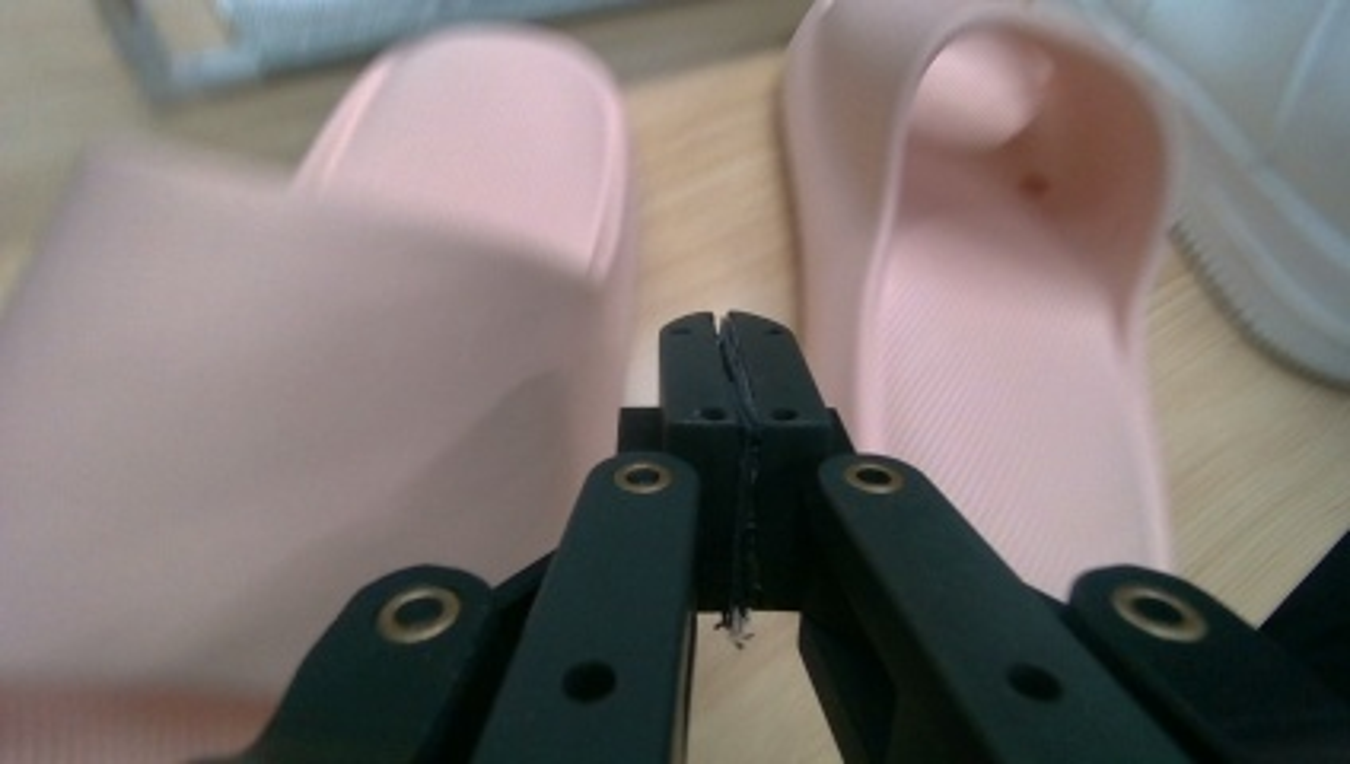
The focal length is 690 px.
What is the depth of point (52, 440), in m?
0.150
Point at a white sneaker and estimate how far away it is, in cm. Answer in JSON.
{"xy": [1249, 58], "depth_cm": 24.5}
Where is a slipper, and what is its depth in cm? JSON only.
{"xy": [982, 135], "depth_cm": 24.6}
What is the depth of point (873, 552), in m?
0.064
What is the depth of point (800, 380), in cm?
9.4
